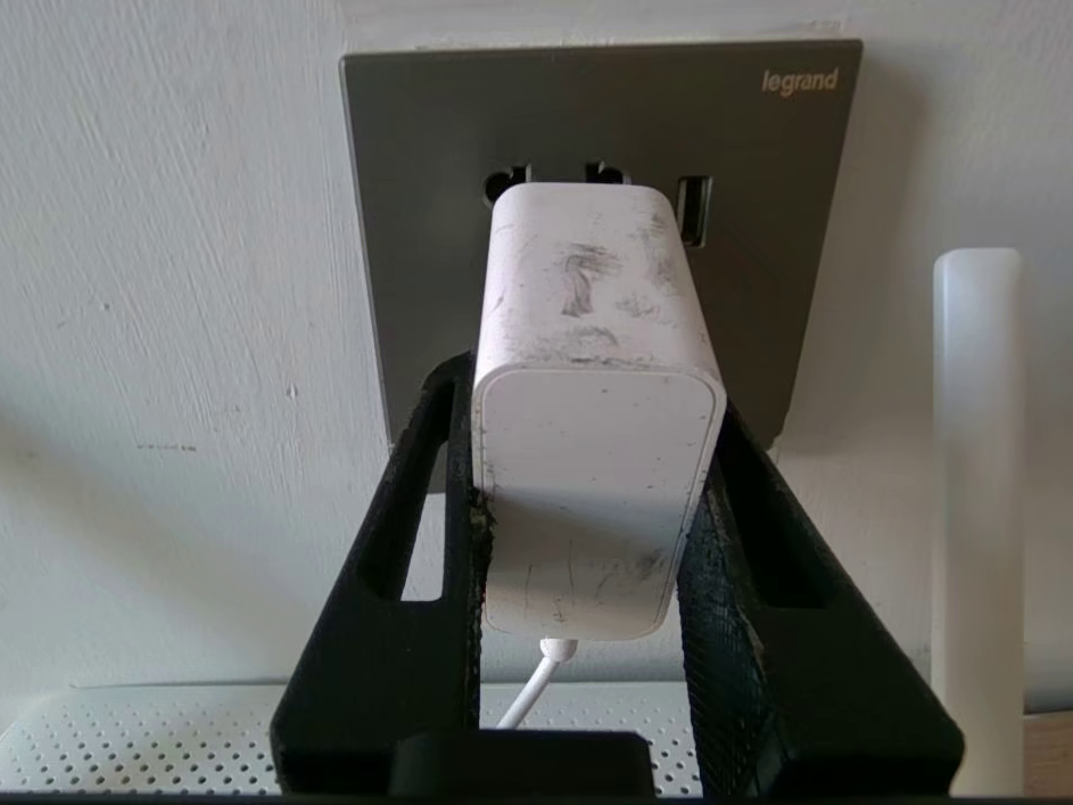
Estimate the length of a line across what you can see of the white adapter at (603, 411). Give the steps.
Actual span ≈ 3.0 cm
Opposite edges: (473, 404), (721, 419)
Span in pixels = √((721 − 473)² + (419 − 404)²) = 248 px
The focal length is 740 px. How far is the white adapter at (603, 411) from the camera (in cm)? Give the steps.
Distance = focal length × actual span ÷ span in pixels = 740 × 3.0 ÷ 248 = 9.0 cm
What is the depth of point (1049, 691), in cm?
23.1
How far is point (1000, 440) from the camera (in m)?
0.115
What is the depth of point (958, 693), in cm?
11.6
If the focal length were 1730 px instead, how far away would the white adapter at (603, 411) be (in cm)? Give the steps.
Distance = focal length × actual span ÷ span in pixels = 1730 × 3.0 ÷ 248 = 20.9 cm
